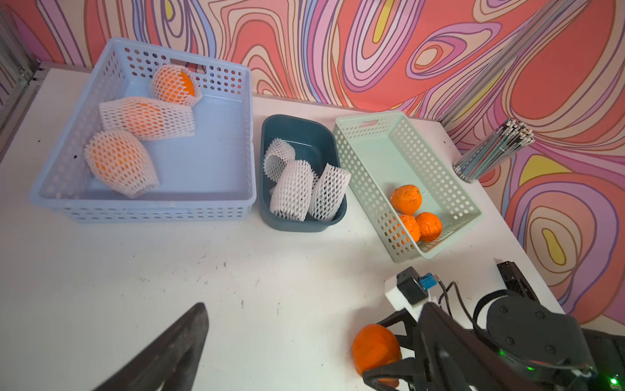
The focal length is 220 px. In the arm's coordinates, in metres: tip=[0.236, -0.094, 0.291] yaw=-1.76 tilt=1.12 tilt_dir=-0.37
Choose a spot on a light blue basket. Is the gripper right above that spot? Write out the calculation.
Light blue basket: pixel (152, 211)
Going straight down, the gripper lands at: (246, 345)
Gap right in the image ≈ -0.162 m
Gap up in the image ≈ 0.148 m
Image right, in the arm's axes = (cos(yaw), sin(yaw)) = (cos(-1.76), sin(-1.76)) = (-0.188, -0.982)
Image up, in the arm's axes = (-sin(yaw), cos(yaw)) = (0.982, -0.188)
Move = gap right × image right + gap up × image up = -0.162 × (-0.188, -0.982) + 0.148 × (0.982, -0.188) = (0.176, 0.131) m
New position = tip + move = (0.236, -0.094) + (0.176, 0.131) = (0.412, 0.037) m
Length of the move = √(0.176² + 0.131²) = 0.219 m
Lined up (within 0.02 m)? 0.219 ≥ 0.02, so no
